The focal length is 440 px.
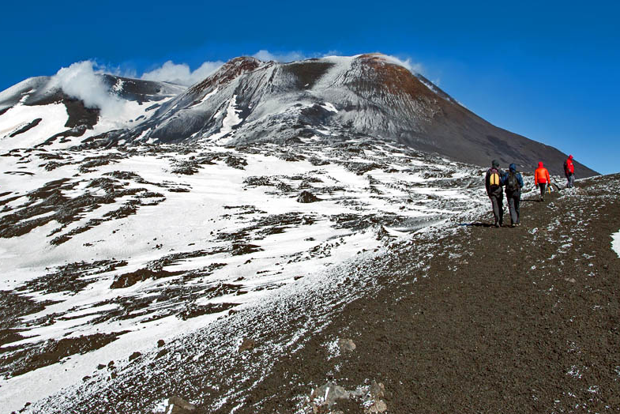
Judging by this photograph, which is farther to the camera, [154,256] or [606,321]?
[154,256]

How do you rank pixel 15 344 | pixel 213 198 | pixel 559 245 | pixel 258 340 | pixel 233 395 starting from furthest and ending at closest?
pixel 213 198, pixel 15 344, pixel 559 245, pixel 258 340, pixel 233 395

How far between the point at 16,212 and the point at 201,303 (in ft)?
167

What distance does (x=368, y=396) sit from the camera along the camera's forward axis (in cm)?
908

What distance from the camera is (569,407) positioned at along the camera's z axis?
8.06 meters

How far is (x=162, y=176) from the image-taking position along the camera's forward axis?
257ft

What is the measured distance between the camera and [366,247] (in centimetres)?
2529

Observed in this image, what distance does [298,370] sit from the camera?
10.7 meters

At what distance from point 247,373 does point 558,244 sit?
1303 cm

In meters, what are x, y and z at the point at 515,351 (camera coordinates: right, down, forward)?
(4.67, 3.28, 10.01)

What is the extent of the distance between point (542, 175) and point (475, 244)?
38.9ft

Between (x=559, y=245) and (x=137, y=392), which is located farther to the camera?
(x=559, y=245)

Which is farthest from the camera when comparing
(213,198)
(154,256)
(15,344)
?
(213,198)

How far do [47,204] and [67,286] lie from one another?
114ft

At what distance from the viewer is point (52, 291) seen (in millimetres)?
30794

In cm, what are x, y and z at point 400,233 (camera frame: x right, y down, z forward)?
(650, 192, 3153)

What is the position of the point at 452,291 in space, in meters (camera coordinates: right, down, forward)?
(4.52, 2.69, 14.01)

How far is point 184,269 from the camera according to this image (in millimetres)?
31965

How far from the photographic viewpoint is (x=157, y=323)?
18.8 meters

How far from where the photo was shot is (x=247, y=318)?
1586 centimetres

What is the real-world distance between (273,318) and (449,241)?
30.0ft

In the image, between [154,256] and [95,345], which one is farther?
[154,256]

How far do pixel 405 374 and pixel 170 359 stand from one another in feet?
25.1
